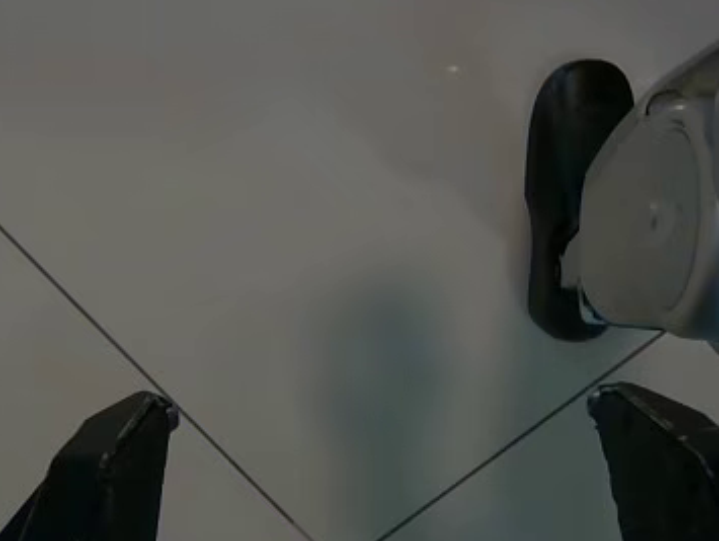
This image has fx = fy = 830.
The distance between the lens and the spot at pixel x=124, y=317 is 642 millimetres.
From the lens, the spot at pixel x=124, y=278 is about 635 millimetres away.
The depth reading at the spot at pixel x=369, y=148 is 609 millimetres.
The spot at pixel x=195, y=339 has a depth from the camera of 644 millimetres.
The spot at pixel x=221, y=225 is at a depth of 623 millimetres.
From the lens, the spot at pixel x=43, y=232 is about 628 millimetres away.
